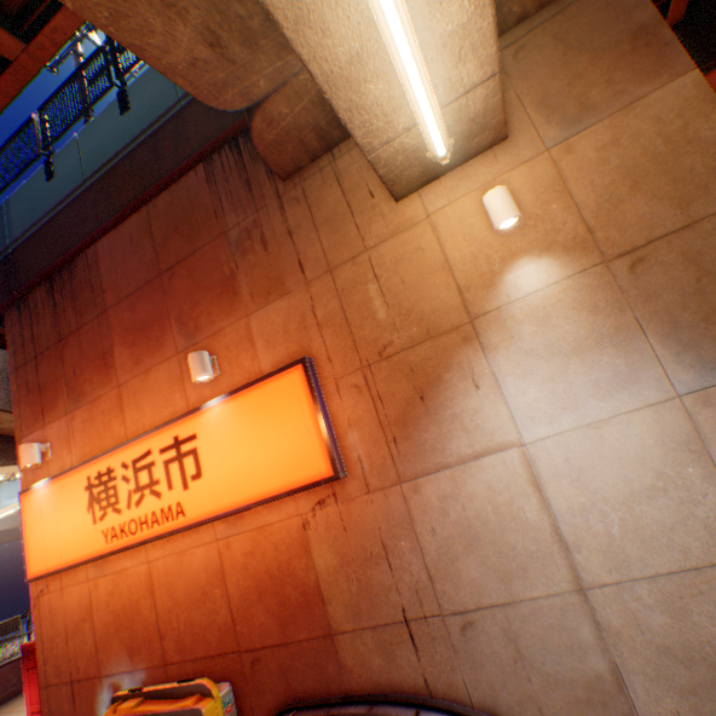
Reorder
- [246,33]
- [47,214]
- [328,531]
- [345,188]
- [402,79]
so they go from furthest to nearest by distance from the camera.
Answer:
1. [47,214]
2. [345,188]
3. [328,531]
4. [246,33]
5. [402,79]

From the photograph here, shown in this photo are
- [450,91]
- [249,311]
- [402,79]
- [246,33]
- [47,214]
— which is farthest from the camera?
[47,214]

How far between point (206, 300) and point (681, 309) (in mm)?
6261

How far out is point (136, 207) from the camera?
772cm

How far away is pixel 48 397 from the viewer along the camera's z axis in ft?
25.8

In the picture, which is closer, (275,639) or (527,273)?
(527,273)

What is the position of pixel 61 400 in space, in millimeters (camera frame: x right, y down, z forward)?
(-5773, 848, 7693)

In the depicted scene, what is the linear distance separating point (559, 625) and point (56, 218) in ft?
37.5

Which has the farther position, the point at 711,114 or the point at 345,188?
the point at 345,188

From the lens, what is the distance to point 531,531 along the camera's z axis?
4000mm

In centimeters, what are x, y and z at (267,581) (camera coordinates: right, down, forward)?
(-123, 306, 526)

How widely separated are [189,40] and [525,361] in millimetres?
4697

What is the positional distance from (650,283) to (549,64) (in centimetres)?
287

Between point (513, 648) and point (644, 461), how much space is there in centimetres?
236

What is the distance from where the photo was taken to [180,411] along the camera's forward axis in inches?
249

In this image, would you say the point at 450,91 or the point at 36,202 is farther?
the point at 36,202

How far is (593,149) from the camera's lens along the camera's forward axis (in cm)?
423

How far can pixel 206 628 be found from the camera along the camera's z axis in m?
5.59

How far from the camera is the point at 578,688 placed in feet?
12.0

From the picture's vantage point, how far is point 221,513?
5.49 metres

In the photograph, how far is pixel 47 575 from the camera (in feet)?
22.7

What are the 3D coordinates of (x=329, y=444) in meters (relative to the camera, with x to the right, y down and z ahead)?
(-0.36, 1.11, 4.91)

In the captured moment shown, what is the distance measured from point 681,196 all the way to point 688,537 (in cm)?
331
